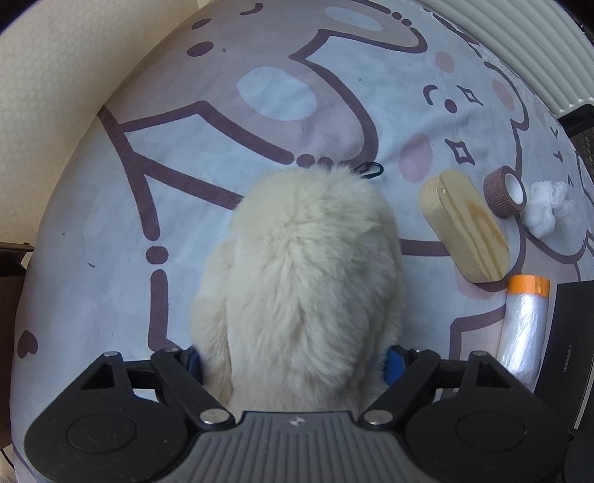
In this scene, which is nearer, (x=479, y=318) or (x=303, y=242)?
(x=303, y=242)

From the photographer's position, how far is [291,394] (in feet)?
0.338

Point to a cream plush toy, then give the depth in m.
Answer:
(304, 282), 0.107 m

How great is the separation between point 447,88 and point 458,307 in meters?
0.224

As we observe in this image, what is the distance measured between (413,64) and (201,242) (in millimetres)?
269

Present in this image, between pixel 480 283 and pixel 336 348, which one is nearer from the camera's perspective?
pixel 336 348

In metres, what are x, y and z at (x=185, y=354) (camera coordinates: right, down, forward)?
(-0.048, 0.036, 0.110)

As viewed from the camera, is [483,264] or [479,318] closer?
[483,264]

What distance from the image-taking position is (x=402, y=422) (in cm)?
6.1

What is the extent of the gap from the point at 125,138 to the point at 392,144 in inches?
8.13

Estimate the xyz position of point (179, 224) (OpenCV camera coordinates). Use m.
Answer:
(-0.074, -0.030, 0.163)

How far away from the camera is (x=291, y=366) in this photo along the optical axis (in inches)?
4.07

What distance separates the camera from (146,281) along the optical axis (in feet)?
0.512

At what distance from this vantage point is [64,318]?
0.143 metres

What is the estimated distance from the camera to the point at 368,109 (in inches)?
7.46

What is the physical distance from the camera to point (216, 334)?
0.116m

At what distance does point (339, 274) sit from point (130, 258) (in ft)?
0.436

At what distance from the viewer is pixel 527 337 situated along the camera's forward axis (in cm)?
16.1
